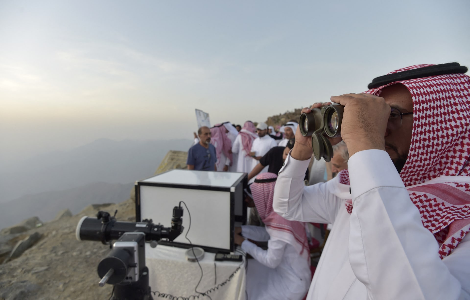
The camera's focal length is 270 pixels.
So how far away from us is the black telescope tube at (x=116, y=230) in this picture in cm? A rough figure will do.
=> 99 cm
What distance separates the surface at (x=401, y=245) from the black telescope tube at (x=116, y=230) in cm? A rough figure will do.
=> 90 cm
How far into the scene is the surface at (x=380, y=181), counting from the camera in cm? A rough figure will do.
=> 47 cm
The surface at (x=349, y=132) is it farther from camera than the surface at (x=401, y=245)? (Y/N)
=> Y
